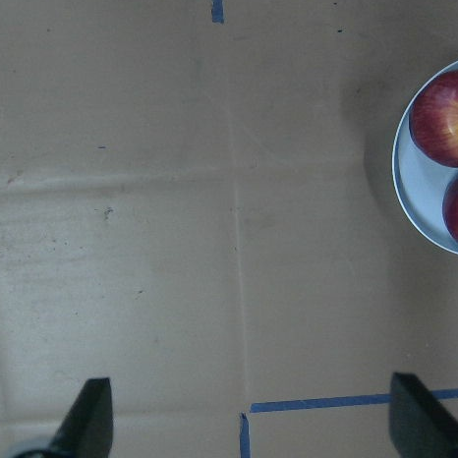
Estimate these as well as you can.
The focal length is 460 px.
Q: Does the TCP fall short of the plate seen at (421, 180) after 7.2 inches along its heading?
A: yes
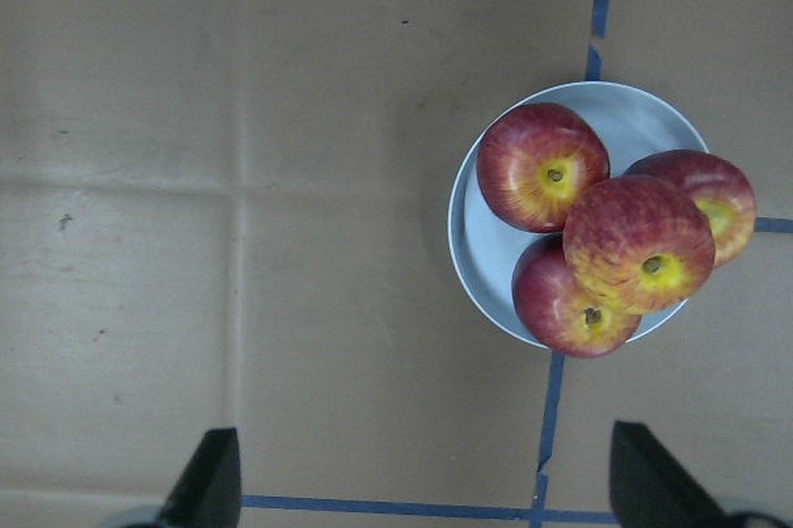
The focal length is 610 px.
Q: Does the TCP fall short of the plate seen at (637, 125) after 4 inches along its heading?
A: yes
